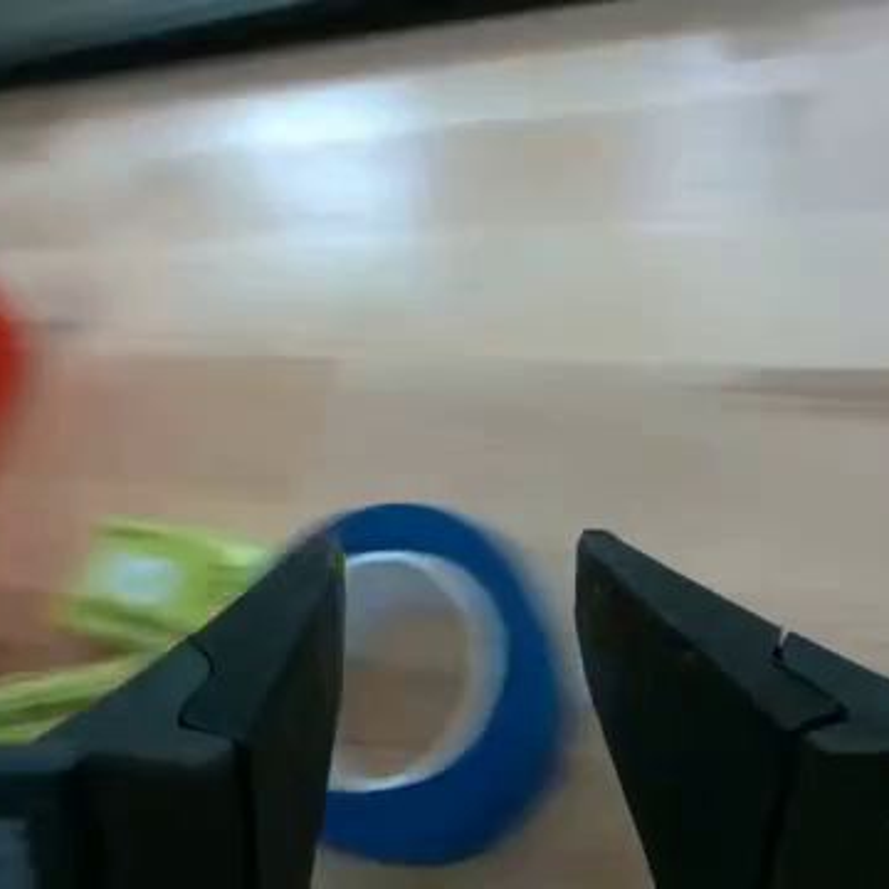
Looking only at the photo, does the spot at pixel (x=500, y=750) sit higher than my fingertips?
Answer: no
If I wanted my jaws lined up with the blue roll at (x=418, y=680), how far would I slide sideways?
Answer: left by 7 millimetres
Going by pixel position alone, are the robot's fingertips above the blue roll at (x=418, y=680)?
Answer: yes
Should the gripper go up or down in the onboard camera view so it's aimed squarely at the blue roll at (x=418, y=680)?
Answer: down
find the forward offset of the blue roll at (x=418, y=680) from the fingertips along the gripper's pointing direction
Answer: 38 millimetres
